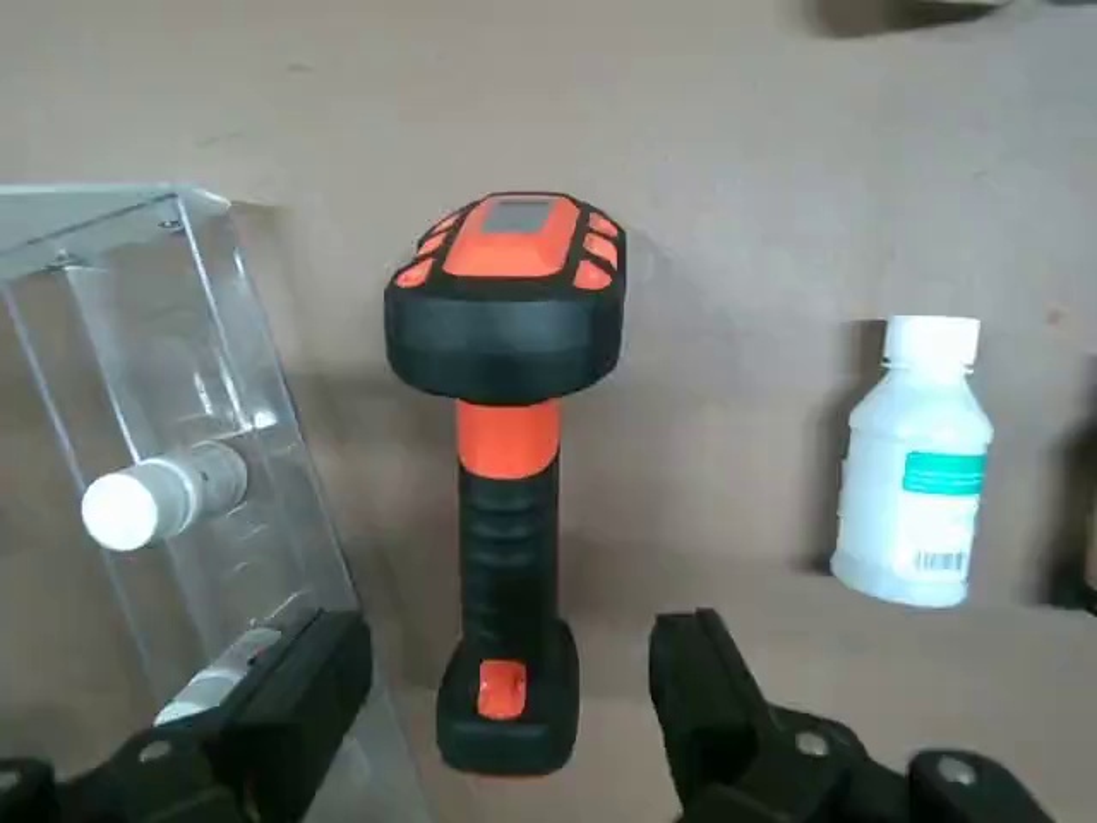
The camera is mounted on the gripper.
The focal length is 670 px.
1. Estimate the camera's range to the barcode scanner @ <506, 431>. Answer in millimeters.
Approx. 191 mm.
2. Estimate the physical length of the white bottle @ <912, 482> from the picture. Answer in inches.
Approx. 3.8 in.
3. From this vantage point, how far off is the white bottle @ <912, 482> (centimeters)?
Approx. 22.3 cm.
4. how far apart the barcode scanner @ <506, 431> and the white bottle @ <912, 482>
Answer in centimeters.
Approx. 14.0 cm.
